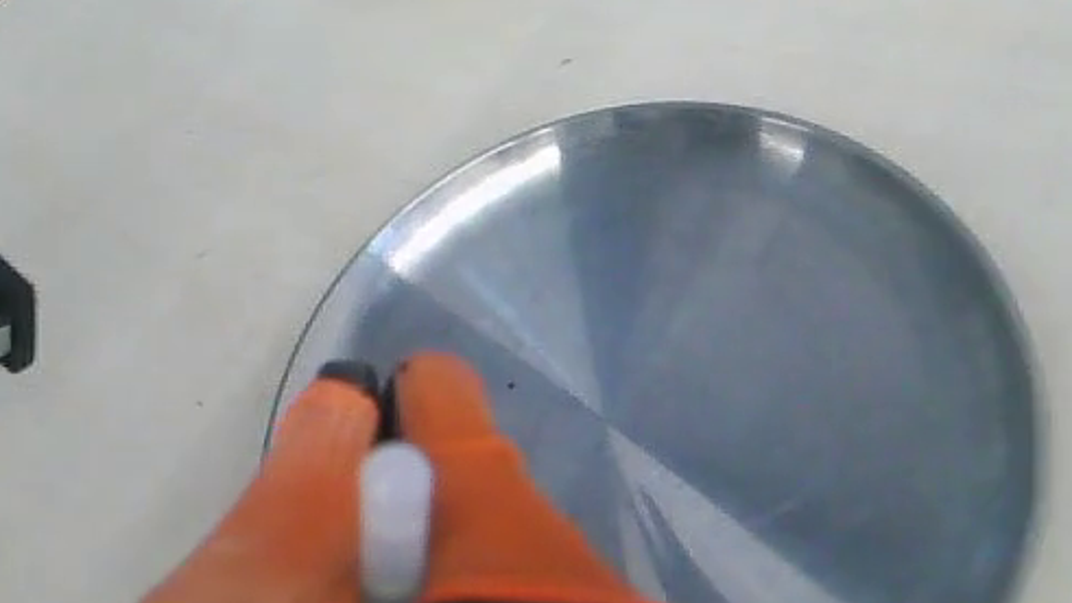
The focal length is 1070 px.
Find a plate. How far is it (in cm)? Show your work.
Location: (789, 333)
Edge pixels: (420, 199), (1027, 536)
Size in the image = √((1027 - 420)² + (536 - 199)²) = 694 px
Physical size ≈ 23.8 cm
Depth = focal length · physical size / size in the image = 1070 · 23.8 / 694 = 36.7 cm
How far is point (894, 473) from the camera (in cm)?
30.8
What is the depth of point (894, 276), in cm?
34.3
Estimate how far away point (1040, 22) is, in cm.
38.3
